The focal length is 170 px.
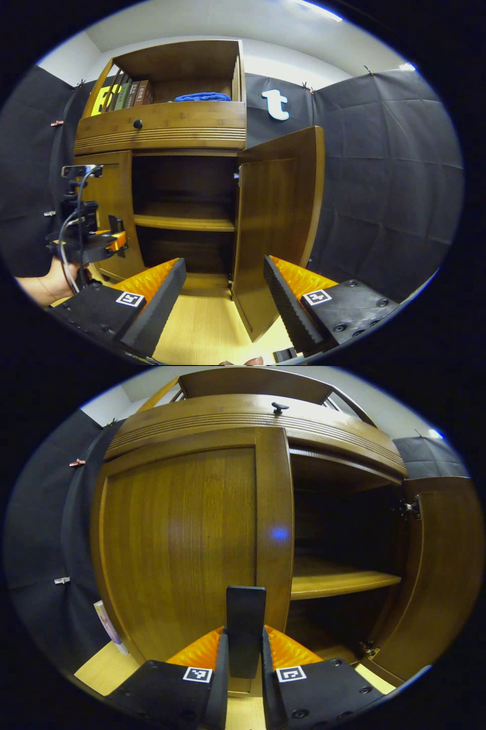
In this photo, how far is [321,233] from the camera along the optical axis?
97.0 centimetres

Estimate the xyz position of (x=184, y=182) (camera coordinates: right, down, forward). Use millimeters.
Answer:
(-289, -2, 766)

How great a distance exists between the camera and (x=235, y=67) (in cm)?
62.7

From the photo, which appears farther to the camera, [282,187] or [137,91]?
[137,91]

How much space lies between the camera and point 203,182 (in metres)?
0.784

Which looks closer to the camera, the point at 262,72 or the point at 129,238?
the point at 129,238

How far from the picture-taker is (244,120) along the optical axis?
39.1cm

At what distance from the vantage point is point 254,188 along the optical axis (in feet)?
0.975

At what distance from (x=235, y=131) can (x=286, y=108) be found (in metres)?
0.855

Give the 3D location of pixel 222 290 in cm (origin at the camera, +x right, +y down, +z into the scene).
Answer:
(-6.9, 51.0, 53.3)

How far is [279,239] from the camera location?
0.198 m

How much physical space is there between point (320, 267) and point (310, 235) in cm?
108.4

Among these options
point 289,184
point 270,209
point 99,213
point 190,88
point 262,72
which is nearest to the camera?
point 289,184

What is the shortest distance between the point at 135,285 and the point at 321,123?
129.7 cm

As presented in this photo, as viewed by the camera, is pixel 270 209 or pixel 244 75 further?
pixel 244 75

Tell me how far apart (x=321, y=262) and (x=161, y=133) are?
1210mm

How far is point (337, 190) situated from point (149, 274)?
1049 mm

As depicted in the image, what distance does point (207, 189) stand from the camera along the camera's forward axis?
2.592 ft

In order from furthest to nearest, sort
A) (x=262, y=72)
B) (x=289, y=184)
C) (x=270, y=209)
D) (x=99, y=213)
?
(x=262, y=72), (x=99, y=213), (x=270, y=209), (x=289, y=184)

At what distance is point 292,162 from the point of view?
0.180m

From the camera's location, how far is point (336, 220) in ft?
2.873

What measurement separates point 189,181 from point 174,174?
0.082 m

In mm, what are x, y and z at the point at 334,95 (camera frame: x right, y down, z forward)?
(689, -704, 878)
